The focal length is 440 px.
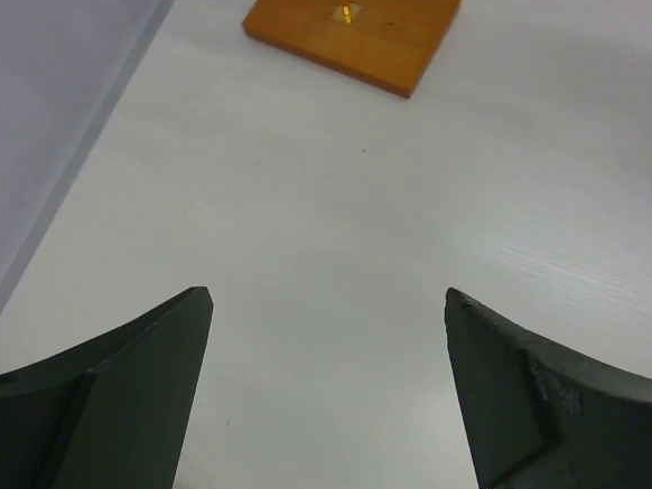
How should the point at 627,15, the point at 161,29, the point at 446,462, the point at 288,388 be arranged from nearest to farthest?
the point at 446,462, the point at 288,388, the point at 627,15, the point at 161,29

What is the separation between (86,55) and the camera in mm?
508

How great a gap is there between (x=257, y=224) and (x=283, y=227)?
0.030m

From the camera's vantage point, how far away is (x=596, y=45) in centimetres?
43.6

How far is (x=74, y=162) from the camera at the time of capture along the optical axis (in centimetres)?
52.1

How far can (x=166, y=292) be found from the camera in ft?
1.493

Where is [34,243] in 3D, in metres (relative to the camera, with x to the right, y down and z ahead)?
(-0.342, -0.001, 0.504)

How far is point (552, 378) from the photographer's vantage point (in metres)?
0.076

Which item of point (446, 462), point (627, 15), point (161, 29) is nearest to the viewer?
point (446, 462)

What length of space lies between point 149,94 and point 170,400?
49.2 centimetres

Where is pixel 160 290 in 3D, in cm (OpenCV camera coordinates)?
(-17.4, 4.8, 45.6)

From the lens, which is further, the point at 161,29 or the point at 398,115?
the point at 161,29

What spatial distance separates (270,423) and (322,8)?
436 mm

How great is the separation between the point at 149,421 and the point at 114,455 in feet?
0.052

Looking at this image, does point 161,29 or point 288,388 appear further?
point 161,29

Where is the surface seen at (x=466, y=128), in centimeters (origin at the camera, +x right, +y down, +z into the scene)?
(14.1, -11.7, 44.0)

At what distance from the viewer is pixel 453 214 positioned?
422 mm

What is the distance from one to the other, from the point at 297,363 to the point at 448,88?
31.6 cm

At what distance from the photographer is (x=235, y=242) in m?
0.454

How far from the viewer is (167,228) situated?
1.549 ft

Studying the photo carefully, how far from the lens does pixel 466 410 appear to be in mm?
124

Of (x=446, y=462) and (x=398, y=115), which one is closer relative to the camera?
(x=446, y=462)

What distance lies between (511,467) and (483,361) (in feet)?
0.081
